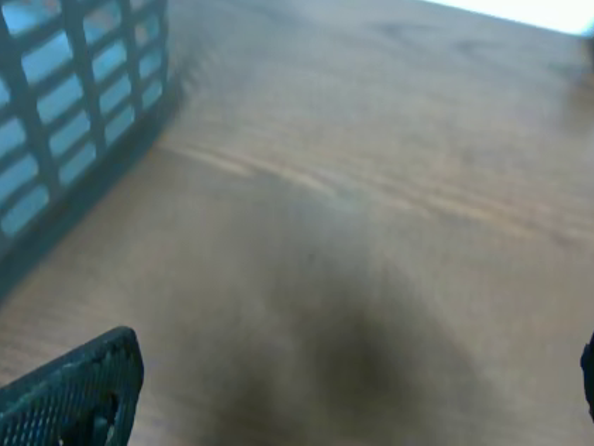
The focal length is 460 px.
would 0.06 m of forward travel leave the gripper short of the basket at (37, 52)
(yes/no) yes
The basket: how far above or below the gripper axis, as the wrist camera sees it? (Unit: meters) 0.041 m up
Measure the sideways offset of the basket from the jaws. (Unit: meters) 0.134 m to the left
